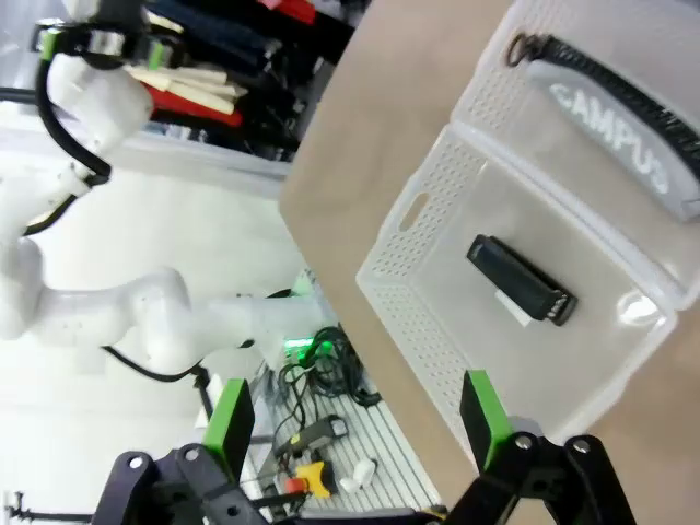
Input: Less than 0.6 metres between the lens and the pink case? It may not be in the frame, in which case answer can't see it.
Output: can't see it
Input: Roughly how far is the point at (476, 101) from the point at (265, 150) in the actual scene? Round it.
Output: About 2.25 metres
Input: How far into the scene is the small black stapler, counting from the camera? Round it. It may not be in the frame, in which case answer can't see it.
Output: About 0.33 metres
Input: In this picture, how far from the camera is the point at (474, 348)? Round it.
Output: About 0.42 metres
